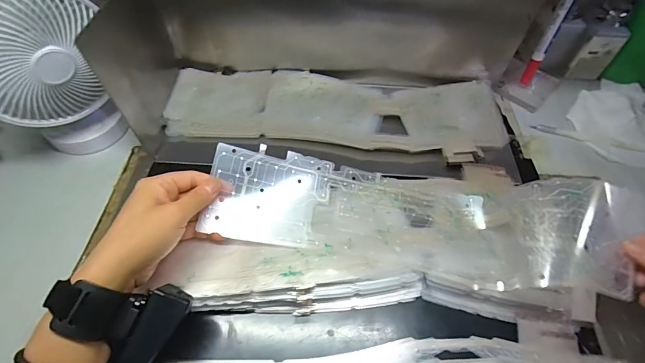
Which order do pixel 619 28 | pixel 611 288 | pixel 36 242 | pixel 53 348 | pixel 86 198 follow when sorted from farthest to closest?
pixel 619 28 → pixel 86 198 → pixel 36 242 → pixel 611 288 → pixel 53 348

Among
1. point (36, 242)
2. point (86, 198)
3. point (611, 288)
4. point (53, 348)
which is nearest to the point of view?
point (53, 348)

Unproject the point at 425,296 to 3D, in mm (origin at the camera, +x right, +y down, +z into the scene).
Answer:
(105, 117, 348)

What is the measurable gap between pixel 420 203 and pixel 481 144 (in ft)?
0.48

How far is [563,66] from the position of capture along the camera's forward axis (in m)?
0.54

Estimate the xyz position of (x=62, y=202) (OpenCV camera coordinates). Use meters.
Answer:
(-0.318, 0.026, 0.418)

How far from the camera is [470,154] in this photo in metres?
0.43

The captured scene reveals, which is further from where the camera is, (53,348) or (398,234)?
(398,234)

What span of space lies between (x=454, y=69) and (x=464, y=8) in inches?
3.31

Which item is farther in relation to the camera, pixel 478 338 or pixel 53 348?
pixel 478 338

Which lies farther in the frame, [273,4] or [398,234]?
[273,4]

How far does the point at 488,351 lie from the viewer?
31.9 cm

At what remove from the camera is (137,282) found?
11.11 inches

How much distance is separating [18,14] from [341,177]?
0.33 metres

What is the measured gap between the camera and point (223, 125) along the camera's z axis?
18.14 inches

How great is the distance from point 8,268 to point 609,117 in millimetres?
762

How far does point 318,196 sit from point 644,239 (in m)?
0.31

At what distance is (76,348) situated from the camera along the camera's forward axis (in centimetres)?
24.8

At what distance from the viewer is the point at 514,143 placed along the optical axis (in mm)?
472

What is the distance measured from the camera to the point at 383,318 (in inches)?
13.27

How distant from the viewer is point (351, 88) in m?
0.51

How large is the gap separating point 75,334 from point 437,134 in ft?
1.41

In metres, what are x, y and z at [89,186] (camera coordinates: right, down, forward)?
(-0.300, 0.006, 0.441)
